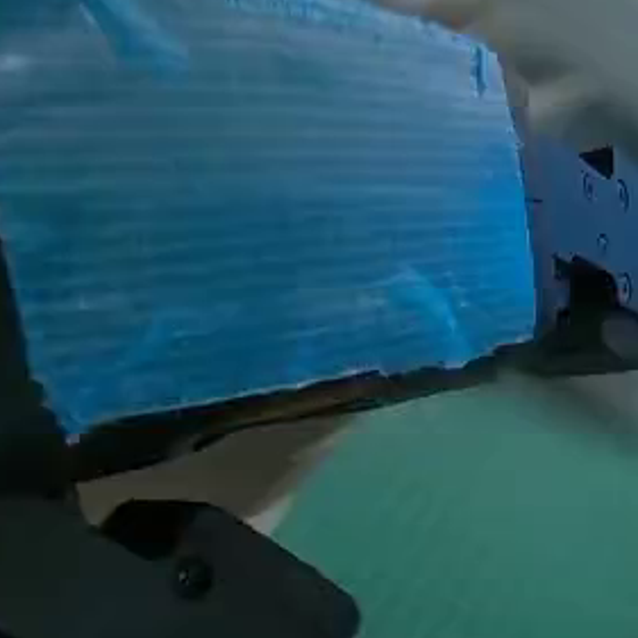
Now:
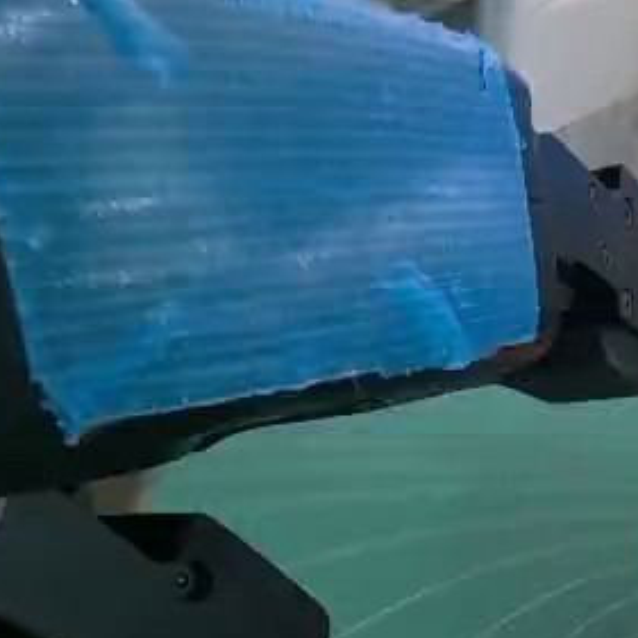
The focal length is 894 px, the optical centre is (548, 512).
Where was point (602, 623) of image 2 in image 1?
out of view
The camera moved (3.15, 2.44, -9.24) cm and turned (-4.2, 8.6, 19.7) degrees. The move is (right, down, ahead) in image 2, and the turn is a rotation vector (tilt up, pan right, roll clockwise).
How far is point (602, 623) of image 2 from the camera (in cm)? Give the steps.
Same point in image 1: out of view, so can't triangulate
Depth ≈ 38.3 cm
